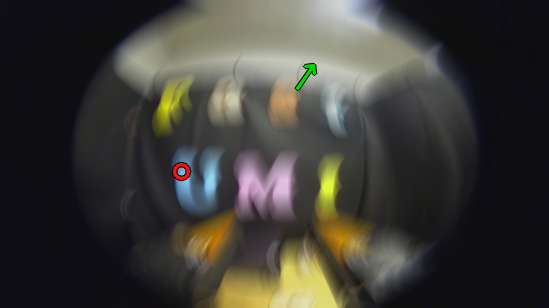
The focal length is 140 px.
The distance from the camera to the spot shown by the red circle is 72.6 centimeters.
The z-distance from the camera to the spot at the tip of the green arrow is 113.0 centimeters.
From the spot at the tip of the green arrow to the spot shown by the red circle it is 161.9 centimeters.
